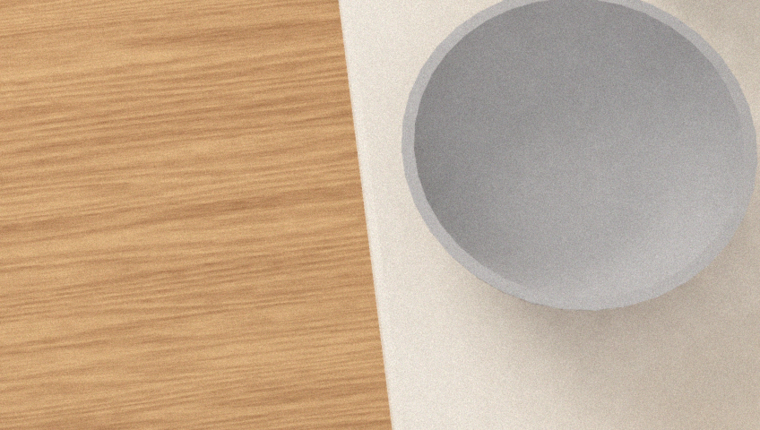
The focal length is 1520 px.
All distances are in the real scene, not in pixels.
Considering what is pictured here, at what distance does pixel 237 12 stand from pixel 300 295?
8.80 inches

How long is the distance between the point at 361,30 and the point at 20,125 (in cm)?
71.9

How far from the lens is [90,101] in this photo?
107.8 centimetres

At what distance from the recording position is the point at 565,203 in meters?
0.374

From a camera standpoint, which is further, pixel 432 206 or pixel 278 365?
pixel 278 365

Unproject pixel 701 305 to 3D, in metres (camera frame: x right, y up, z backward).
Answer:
(0.078, -0.022, -0.367)

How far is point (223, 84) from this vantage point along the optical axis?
1.081m

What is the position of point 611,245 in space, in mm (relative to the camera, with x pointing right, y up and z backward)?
(56, -7, -369)

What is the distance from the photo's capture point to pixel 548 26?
377 mm

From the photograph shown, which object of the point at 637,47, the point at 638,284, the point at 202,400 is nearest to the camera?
the point at 638,284

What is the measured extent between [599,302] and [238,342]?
0.685 m

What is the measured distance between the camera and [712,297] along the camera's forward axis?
14.49 inches

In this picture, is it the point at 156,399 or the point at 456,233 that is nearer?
the point at 456,233

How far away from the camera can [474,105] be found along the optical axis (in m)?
0.379

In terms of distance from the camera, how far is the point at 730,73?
1.189 feet

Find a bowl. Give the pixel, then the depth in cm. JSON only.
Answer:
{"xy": [579, 150], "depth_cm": 37.9}

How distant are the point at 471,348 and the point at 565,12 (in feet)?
0.282

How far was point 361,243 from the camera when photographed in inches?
40.70
